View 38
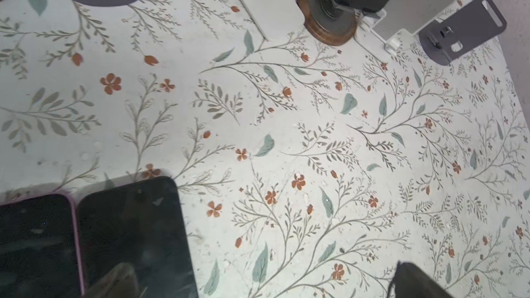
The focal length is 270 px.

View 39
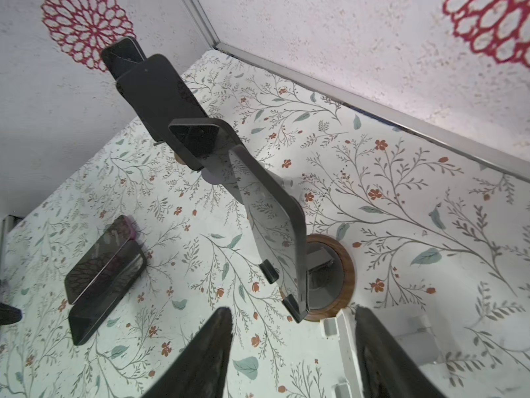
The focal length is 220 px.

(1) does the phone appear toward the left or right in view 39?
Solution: left
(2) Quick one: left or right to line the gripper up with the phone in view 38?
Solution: left
